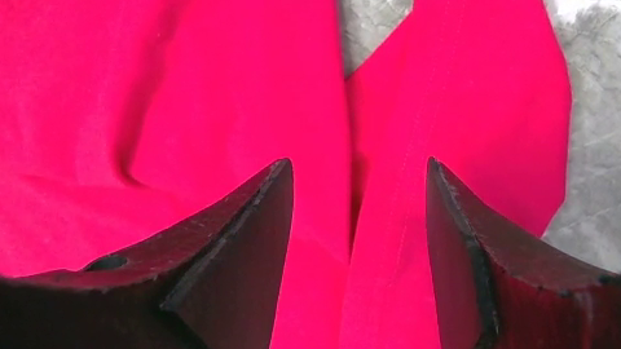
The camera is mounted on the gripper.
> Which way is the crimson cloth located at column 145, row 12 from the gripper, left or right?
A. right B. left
B
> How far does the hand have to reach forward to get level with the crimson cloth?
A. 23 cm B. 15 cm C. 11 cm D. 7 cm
C
